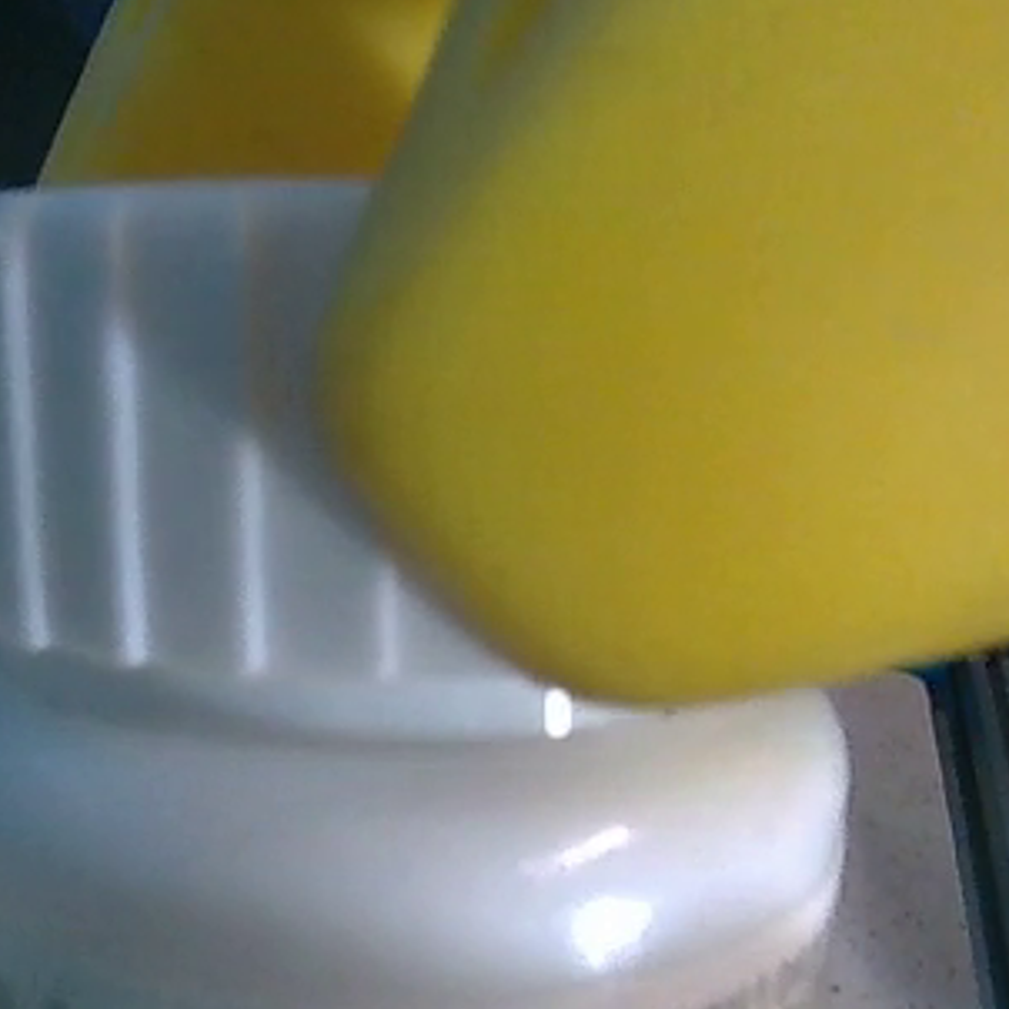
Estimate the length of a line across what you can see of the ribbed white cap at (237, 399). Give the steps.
Actual size ~ 1.7 cm
Edges: (237, 185), (237, 706)
Size in pixels = 706 - 185 = 521 px
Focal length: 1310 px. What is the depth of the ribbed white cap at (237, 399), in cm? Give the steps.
Distance from the camera = focal length * actual size / size in pixels = 1310 * 1.7 / 521 = 4.3 cm
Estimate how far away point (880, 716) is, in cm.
57.4
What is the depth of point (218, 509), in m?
0.041
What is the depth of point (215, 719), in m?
0.045
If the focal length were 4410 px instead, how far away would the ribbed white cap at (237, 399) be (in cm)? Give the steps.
Distance from the camera = focal length * actual size / size in pixels = 4410 * 1.7 / 521 = 14.4 cm
